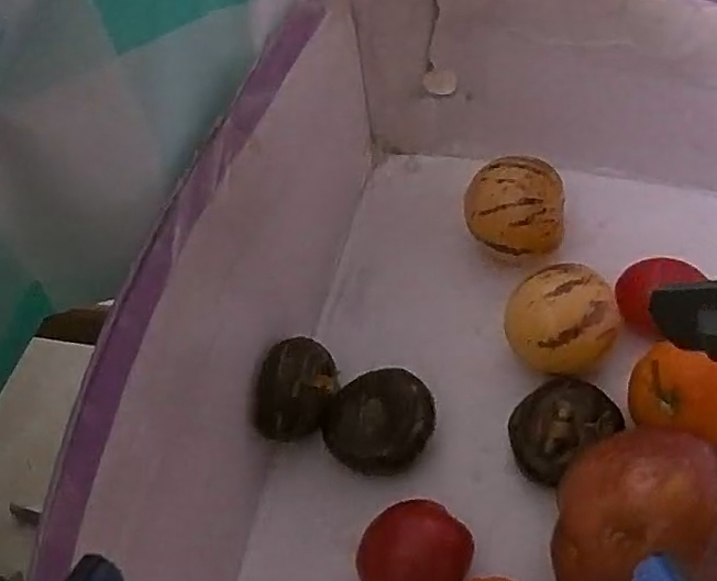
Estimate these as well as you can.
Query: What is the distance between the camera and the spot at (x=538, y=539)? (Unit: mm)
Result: 221 millimeters
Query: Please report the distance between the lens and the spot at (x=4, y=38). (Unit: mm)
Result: 127 millimeters
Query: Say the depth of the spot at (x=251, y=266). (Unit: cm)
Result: 22.8 centimeters
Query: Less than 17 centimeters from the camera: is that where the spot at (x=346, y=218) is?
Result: no
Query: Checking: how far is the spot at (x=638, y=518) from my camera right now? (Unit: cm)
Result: 16.6 centimeters
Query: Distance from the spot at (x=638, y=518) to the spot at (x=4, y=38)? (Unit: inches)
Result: 7.8 inches
